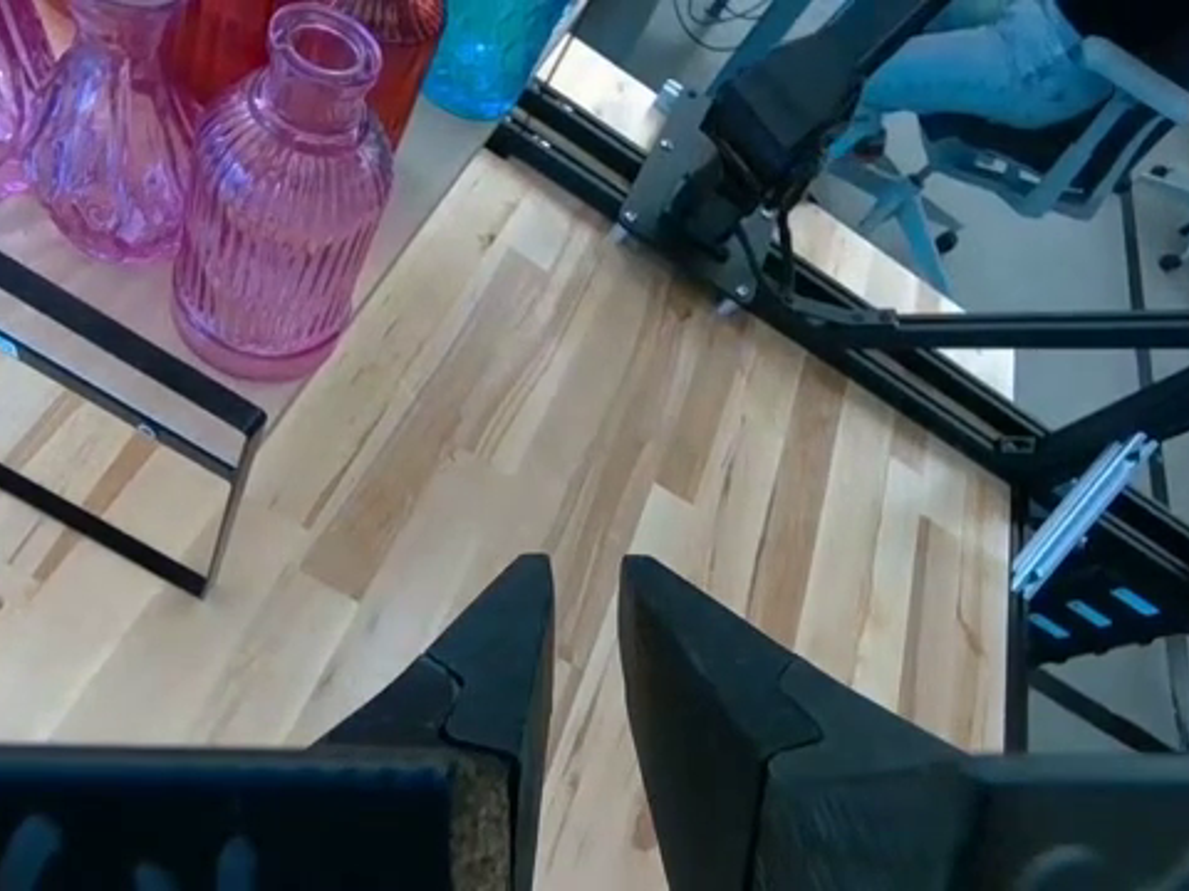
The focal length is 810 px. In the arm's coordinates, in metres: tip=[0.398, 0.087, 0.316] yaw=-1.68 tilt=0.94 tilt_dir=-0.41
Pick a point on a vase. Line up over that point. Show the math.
Vase: at (288, 189)
Spot straight below the gripper: (286, 828)
Gap right in the picture ~ -0.051 m
Gap up in the picture ~ 0.144 m
Picture right, in the arm's axes = (cos(yaw), sin(yaw)) = (cos(-1.68), sin(-1.68)) = (-0.109, -0.994)
Picture up, in the arm's axes = (-sin(yaw), cos(yaw)) = (0.994, -0.109)
Move = gap right * picture right + gap up * picture up = -0.051 * (-0.109, -0.994) + 0.144 * (0.994, -0.109) = (0.149, 0.035) m
Target = tip + move = (0.398, 0.087) + (0.149, 0.035) = (0.547, 0.122) m
Length of the move = sqrt(0.149**2 + 0.035**2) = 0.153 m
Already lined up (within 0.02 m)? 0.153 >= 0.02, so no
